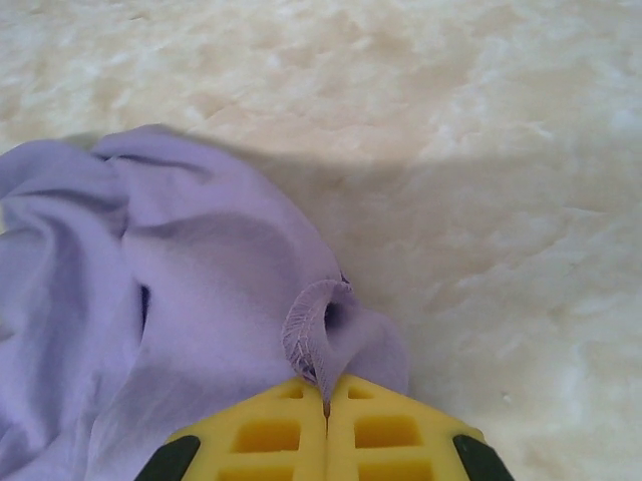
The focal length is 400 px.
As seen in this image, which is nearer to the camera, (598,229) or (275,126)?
(598,229)

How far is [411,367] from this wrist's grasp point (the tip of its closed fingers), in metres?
0.17

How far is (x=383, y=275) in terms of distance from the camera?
266 millimetres

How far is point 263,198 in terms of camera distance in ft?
0.90

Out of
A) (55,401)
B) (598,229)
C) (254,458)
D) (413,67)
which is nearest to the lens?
(254,458)

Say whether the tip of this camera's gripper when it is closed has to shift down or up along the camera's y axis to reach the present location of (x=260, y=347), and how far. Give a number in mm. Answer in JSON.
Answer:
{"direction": "down", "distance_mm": 24}

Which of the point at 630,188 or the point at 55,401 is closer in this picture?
the point at 630,188

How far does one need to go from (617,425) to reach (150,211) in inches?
12.83

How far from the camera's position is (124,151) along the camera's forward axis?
0.34 meters

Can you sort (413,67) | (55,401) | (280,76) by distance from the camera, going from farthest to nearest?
1. (280,76)
2. (413,67)
3. (55,401)

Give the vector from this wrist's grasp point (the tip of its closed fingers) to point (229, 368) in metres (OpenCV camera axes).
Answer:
(-0.055, 0.037, 0.139)

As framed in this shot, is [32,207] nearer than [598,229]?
No

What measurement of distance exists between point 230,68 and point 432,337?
0.29m

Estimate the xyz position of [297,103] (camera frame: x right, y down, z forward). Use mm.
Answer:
(-20, -118, 328)

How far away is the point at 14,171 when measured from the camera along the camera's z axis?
343 mm

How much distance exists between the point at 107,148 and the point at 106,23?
0.628 ft

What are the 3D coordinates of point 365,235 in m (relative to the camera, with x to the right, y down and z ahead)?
(0.031, -0.006, 0.277)

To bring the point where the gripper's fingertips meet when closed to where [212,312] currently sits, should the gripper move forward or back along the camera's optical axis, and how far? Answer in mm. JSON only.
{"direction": "forward", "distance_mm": 149}

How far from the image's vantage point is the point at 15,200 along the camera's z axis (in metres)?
0.32

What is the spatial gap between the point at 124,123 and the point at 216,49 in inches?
4.42

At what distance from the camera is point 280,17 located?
36.4cm

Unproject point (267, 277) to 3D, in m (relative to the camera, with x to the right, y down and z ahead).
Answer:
(-0.034, 0.020, 0.249)

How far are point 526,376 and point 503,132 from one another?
0.533 ft

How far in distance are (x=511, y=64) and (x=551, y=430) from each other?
0.813ft

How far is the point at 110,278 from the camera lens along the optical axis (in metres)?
0.29

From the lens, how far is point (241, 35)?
37.0cm

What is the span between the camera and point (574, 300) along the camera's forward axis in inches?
9.12
